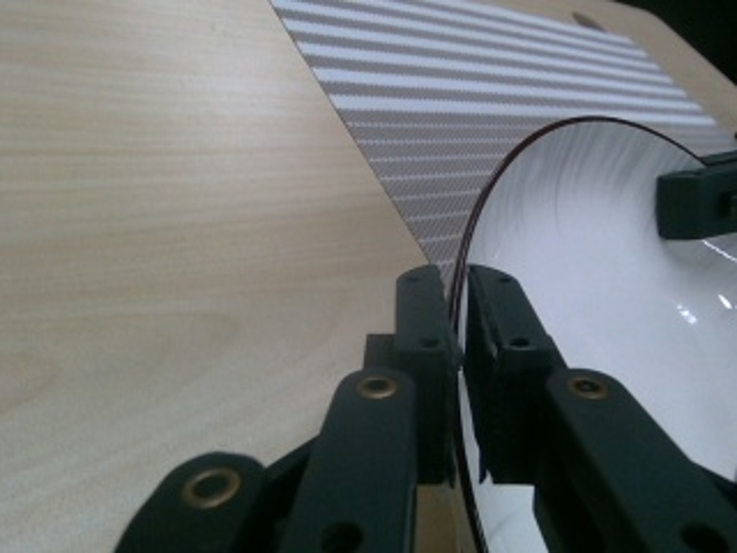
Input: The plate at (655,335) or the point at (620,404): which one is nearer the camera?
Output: The point at (620,404).
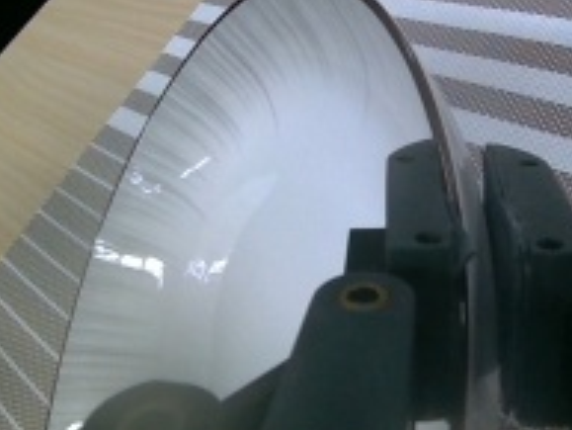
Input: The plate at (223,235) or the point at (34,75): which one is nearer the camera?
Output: The plate at (223,235).
